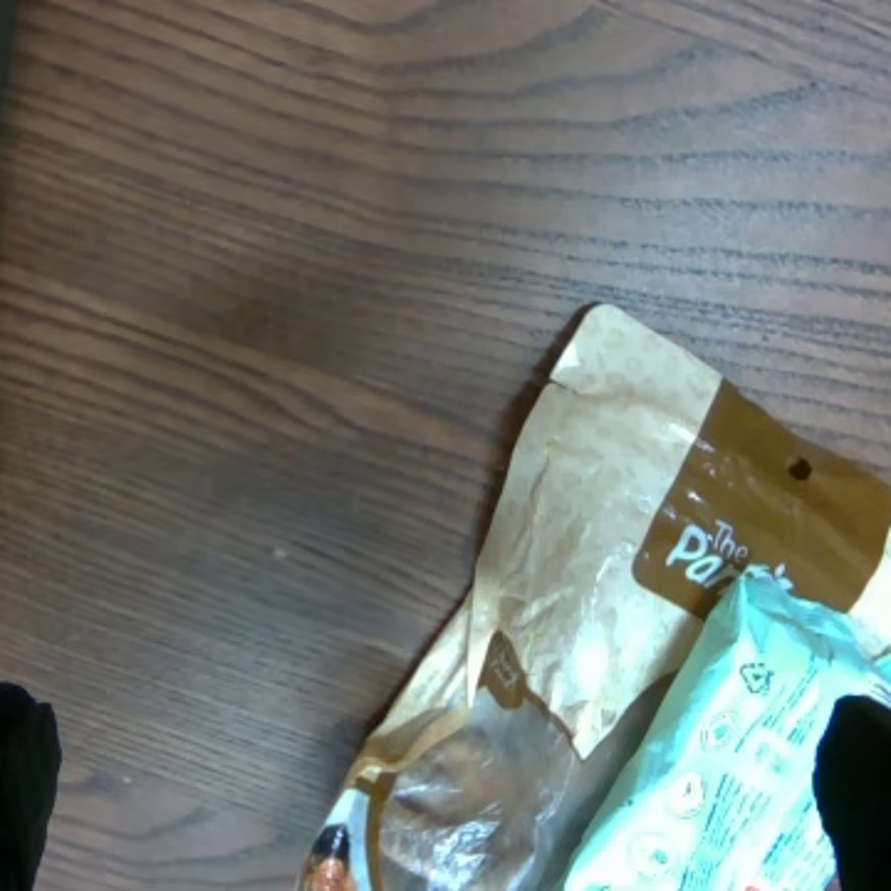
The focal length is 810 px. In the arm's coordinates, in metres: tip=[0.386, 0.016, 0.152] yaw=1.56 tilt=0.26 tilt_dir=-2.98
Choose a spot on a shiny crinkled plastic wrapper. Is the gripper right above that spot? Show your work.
Shiny crinkled plastic wrapper: at (667, 493)
Going straight down, the gripper lands at: (445, 458)
Offset right in the image ~ 0.061 m
Offset up in the image ~ -0.003 m
Image right, in the arm's axes = (cos(yaw), sin(yaw)) = (cos(1.56), sin(1.56)) = (0.011, 1.000)
Image up, in the arm's axes = (-sin(yaw), cos(yaw)) = (-1.000, 0.011)
Move = offset right * image right + offset up * image up = 0.061 * (0.011, 1.000) + (-0.003) * (-1.000, 0.011) = (0.004, 0.061) m
Goal = tip + move = (0.386, 0.016) + (0.004, 0.061) = (0.390, 0.077) m
Length of the move = sqrt(0.004**2 + 0.061**2) = 0.061 m
Lined up (within 0.02 m)? 0.061 >= 0.02, so no
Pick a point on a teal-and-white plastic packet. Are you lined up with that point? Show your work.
Teal-and-white plastic packet: at (706, 817)
Going straight down, the gripper lands at: (445, 458)
Offset right in the image ~ 0.072 m
Offset up in the image ~ -0.086 m
Image right, in the arm's axes = (cos(yaw), sin(yaw)) = (cos(1.56), sin(1.56)) = (0.011, 1.000)
Image up, in the arm's axes = (-sin(yaw), cos(yaw)) = (-1.000, 0.011)
Move = offset right * image right + offset up * image up = 0.072 * (0.011, 1.000) + (-0.086) * (-1.000, 0.011) = (0.087, 0.071) m
Goal = tip + move = (0.386, 0.016) + (0.087, 0.071) = (0.473, 0.087) m
Length of the move = sqrt(0.087**2 + 0.071**2) = 0.112 m
Lined up (within 0.02 m)? 0.112 >= 0.02, so no
